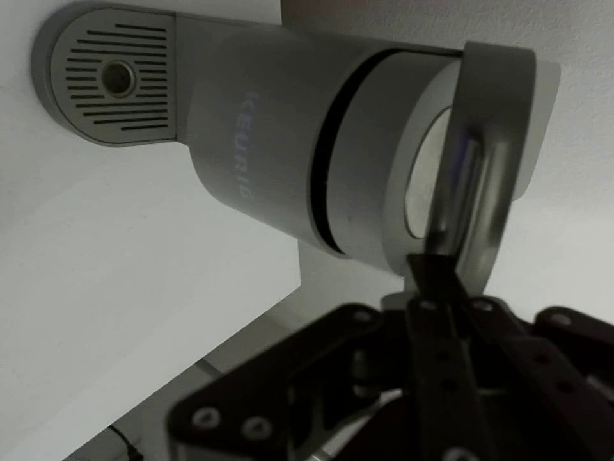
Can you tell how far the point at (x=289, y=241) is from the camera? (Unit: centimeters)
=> Around 65.0 centimeters.
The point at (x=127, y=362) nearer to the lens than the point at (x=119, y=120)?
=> No.
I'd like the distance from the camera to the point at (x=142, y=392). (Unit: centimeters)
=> Around 56.4 centimeters.
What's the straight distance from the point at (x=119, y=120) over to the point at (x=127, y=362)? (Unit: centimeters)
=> Around 27.1 centimeters.
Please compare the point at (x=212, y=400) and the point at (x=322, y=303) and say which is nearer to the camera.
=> The point at (x=212, y=400).
